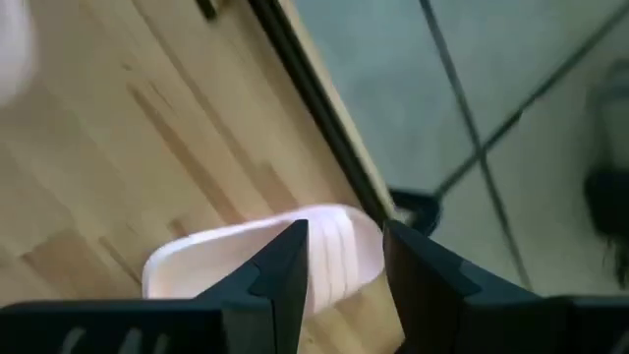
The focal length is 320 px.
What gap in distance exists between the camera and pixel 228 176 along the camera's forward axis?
0.306 metres

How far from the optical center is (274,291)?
60 mm

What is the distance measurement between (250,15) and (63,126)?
18.5 centimetres

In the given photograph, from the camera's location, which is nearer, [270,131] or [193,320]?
[193,320]

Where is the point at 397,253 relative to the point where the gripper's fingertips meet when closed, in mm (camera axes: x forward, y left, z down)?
(-18, -11, 3)

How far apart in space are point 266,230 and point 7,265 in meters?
0.191

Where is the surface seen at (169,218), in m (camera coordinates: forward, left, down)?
(0.282, 0.134, 0.036)

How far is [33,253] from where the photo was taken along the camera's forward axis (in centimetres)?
23.5

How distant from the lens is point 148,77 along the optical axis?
0.870 ft

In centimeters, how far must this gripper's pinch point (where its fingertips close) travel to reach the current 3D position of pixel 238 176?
22.2

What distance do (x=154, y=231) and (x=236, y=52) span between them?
0.588 ft

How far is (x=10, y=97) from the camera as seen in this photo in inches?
8.75

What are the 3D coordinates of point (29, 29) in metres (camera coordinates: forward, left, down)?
(0.225, 0.207, -0.106)

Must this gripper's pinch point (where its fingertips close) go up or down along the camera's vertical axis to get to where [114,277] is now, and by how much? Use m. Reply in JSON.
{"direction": "down", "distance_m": 0.064}

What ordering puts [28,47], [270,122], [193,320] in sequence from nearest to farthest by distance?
1. [193,320]
2. [28,47]
3. [270,122]

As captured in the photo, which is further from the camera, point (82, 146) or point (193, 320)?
point (82, 146)

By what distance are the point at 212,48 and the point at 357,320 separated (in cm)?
35.0

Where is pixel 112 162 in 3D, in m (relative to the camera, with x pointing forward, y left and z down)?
(0.257, 0.169, -0.013)

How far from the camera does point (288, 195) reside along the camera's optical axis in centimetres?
34.1

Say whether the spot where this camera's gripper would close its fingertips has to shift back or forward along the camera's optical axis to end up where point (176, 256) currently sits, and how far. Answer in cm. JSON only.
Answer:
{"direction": "forward", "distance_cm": 17.1}

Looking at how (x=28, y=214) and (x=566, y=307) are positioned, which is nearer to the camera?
(x=566, y=307)

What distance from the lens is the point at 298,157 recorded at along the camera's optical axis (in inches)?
13.55

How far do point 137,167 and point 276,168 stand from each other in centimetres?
12.7

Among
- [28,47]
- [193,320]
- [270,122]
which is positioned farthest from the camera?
[270,122]

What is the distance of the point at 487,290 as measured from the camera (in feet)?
0.199

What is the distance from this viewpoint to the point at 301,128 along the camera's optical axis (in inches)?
13.52

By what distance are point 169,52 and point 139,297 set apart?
213 millimetres
